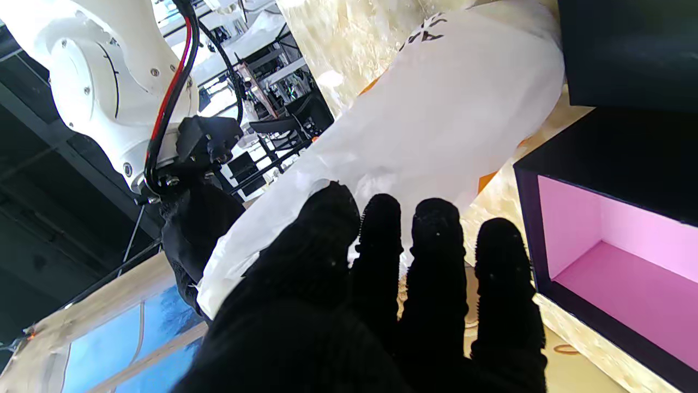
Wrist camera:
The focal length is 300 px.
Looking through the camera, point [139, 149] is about 24.5 cm away.
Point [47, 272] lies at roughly 295.0 cm from the camera.
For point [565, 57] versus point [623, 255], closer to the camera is point [565, 57].
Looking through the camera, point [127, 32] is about 23.8 cm away.
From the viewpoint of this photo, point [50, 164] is 336.8 cm away.
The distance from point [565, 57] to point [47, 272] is 426.7 cm.
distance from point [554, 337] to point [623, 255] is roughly 25.4 cm
